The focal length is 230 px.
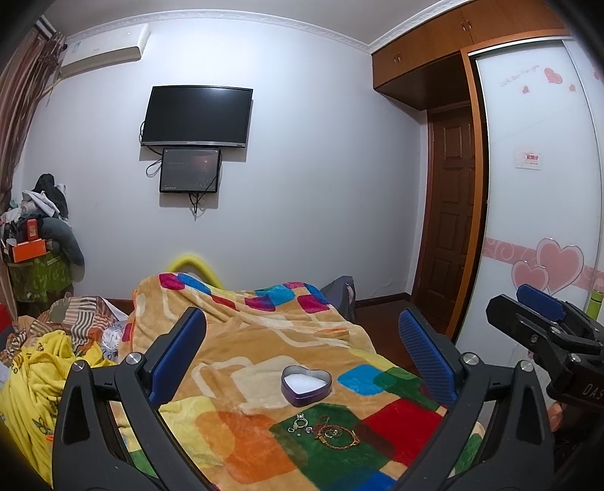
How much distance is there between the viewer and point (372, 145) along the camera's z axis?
183.7cm

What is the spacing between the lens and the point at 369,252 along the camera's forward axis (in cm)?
202.9

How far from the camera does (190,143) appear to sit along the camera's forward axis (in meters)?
1.266

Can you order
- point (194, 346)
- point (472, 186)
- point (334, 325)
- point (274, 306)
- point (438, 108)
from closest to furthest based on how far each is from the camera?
point (194, 346) < point (334, 325) < point (274, 306) < point (472, 186) < point (438, 108)

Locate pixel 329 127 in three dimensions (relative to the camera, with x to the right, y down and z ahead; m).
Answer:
(0.214, -0.919, 1.667)

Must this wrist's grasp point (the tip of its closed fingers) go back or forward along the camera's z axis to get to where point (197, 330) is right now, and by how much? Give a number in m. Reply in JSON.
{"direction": "back", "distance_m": 0.032}

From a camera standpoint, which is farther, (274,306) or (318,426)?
(274,306)

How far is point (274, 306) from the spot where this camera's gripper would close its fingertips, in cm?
84.4

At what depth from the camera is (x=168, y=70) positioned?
1.124 meters

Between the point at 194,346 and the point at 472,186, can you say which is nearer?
the point at 194,346

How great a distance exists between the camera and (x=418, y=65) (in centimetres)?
117.5

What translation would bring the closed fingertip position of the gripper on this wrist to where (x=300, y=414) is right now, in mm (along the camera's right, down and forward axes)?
(-3, 265, 197)

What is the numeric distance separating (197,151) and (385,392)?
153.2 cm

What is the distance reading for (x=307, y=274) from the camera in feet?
6.020

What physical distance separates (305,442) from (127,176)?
67.24 inches

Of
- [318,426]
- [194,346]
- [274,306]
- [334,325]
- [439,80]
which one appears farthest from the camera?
[439,80]

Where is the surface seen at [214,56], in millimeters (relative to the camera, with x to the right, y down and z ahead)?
(-660, -1402, 1225)

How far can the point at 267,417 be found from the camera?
318 millimetres

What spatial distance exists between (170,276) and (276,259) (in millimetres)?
998

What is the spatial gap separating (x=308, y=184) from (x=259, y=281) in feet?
2.679

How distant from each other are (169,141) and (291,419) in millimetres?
1554

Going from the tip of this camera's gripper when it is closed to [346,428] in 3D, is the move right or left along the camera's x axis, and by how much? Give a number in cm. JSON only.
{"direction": "right", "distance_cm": 7.5}

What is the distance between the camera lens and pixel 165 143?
1.203 metres

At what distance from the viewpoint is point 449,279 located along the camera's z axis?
1.791 metres

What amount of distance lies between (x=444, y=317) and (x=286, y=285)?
1.662 metres

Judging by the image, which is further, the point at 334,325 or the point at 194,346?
the point at 334,325

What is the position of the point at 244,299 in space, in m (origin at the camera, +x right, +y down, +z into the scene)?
(-0.247, 0.237, 0.954)
